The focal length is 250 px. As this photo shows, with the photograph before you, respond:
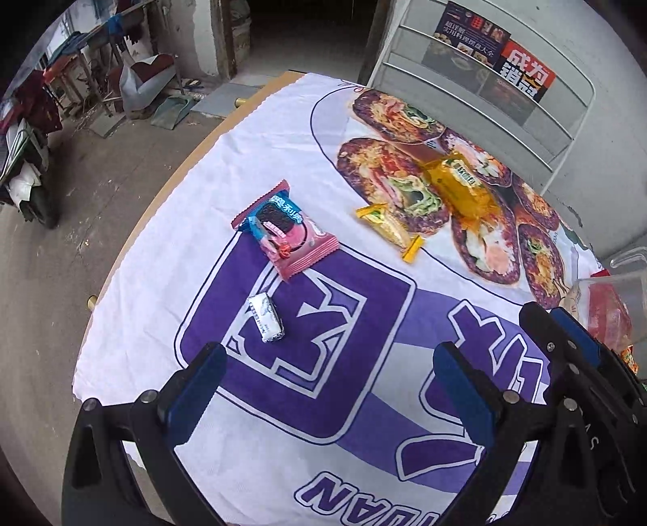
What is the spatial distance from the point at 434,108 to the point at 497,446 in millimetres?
723

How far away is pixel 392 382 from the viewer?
0.638ft

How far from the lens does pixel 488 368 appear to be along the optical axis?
20.7 cm

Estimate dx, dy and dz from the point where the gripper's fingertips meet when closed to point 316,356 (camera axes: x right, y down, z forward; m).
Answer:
(-0.011, 0.035, 0.065)

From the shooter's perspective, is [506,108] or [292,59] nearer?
[506,108]

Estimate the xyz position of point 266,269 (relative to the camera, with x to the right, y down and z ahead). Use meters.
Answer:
(-0.055, -0.001, 0.211)

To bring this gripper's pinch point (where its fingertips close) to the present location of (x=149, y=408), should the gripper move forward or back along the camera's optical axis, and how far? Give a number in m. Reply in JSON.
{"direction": "back", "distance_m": 0.076}

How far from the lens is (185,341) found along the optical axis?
0.601 ft

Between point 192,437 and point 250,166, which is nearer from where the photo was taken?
point 192,437

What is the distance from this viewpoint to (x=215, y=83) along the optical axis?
1.07 metres

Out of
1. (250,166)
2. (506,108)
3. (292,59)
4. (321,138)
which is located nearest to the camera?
(250,166)

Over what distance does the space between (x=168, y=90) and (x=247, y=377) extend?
1.80m

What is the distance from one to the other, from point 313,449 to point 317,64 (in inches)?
71.07

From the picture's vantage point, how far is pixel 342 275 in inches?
8.62

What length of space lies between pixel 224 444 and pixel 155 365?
9.2cm

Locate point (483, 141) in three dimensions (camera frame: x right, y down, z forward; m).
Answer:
(0.430, -0.364, 0.526)

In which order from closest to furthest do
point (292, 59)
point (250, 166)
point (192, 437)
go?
point (192, 437)
point (250, 166)
point (292, 59)

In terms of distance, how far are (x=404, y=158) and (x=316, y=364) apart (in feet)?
0.84

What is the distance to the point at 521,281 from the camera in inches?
9.62

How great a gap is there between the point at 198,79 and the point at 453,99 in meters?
1.53

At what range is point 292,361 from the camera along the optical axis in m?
0.19

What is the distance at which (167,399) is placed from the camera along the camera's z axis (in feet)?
0.20

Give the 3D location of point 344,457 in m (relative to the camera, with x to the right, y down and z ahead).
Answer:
(0.013, 0.160, 0.168)

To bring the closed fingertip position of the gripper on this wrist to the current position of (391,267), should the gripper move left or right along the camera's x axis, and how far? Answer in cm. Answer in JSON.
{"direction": "right", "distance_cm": 5.8}

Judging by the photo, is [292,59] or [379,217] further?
[292,59]

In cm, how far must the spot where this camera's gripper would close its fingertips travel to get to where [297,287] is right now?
8.7

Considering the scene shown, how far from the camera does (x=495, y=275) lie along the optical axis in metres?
0.24
